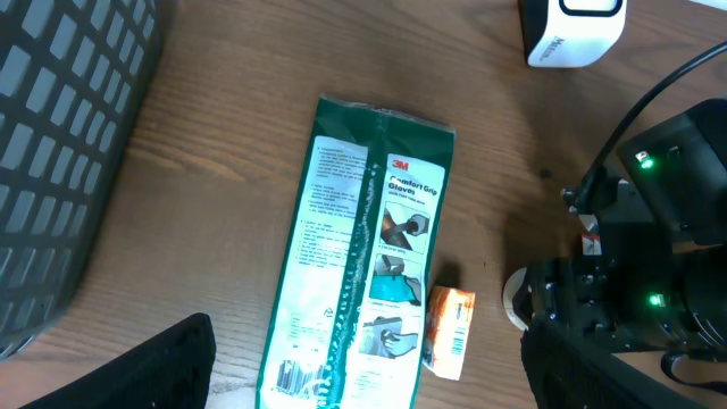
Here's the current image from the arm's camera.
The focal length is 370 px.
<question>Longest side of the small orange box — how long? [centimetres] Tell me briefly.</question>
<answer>close to 7.5 centimeters</answer>
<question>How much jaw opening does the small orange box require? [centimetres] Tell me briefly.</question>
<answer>About 3.5 centimeters.</answer>
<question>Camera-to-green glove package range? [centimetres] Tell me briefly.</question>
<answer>The green glove package sits about 31.1 centimeters away.</answer>
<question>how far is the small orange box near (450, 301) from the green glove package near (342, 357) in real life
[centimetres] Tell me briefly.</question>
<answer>About 10.4 centimeters apart.</answer>
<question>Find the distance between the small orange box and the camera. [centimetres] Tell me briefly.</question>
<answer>Looks like 32.3 centimeters.</answer>
